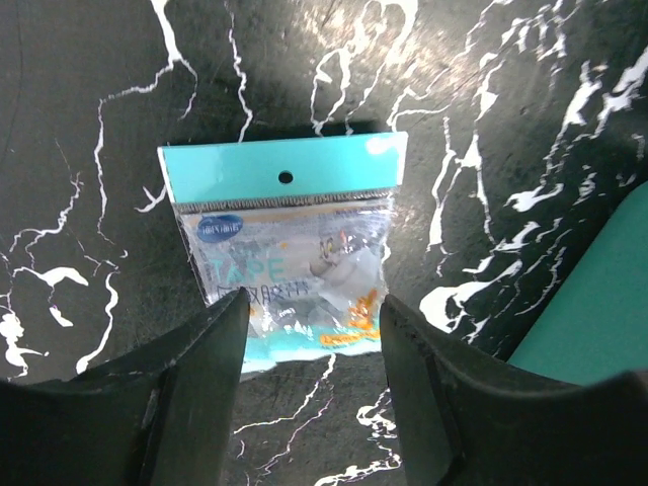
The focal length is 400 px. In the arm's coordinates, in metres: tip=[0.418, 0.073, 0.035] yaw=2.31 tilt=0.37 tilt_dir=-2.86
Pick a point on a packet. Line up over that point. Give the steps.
Packet: at (285, 220)
Going straight down, the gripper lands at: (311, 296)
Offset right in the image ≈ -0.009 m
Offset up in the image ≈ 0.032 m
Image right, in the arm's axes = (cos(yaw), sin(yaw)) = (cos(2.31), sin(2.31)) = (-0.674, 0.739)
Image up, in the arm's axes = (-sin(yaw), cos(yaw)) = (-0.739, -0.674)
Move = offset right · image right + offset up · image up = -0.009 · (-0.674, 0.739) + 0.032 · (-0.739, -0.674) = (-0.018, -0.028) m
Goal = tip + move = (0.418, 0.073) + (-0.018, -0.028) = (0.400, 0.045) m
Distance to move = √((-0.018)² + (-0.028)²) = 0.033 m
Lined up already (within 0.02 m)? 0.033 ≥ 0.02, so no
